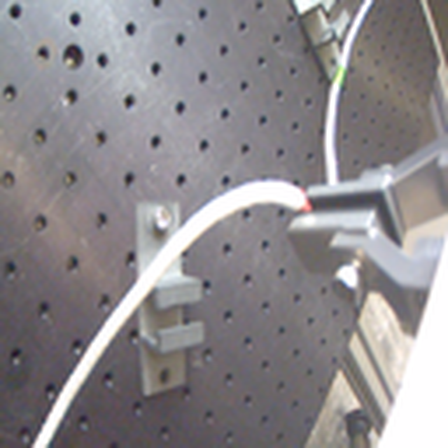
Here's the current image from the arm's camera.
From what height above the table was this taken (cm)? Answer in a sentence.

The camera is at 20 cm.

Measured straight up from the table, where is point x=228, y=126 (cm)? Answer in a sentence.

Its height is 0 cm.

